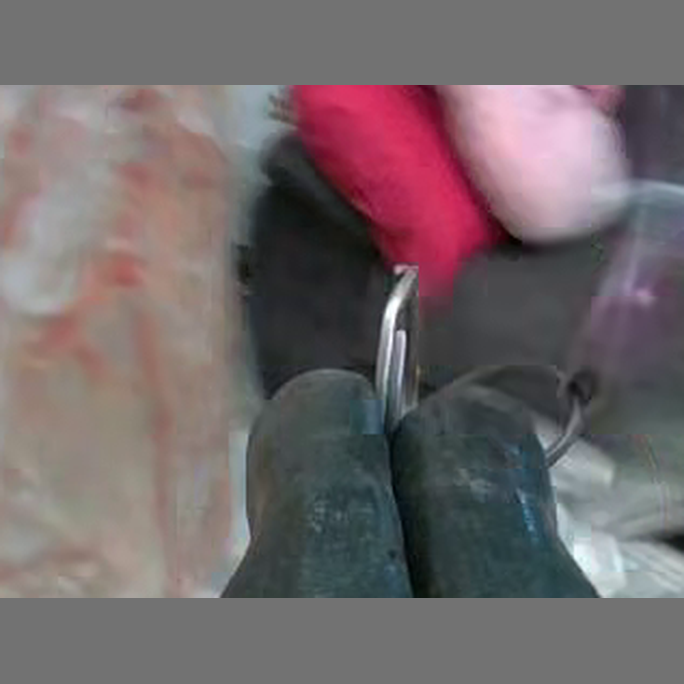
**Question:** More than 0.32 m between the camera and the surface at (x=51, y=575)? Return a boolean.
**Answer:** True

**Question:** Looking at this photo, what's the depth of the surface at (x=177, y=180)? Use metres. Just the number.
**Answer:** 0.71

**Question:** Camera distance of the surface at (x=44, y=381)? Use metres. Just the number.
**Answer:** 0.59

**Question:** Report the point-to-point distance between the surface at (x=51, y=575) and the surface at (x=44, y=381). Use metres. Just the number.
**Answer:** 0.15

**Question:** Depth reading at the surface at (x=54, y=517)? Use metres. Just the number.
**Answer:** 0.63

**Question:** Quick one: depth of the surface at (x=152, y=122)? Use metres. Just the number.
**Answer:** 0.67

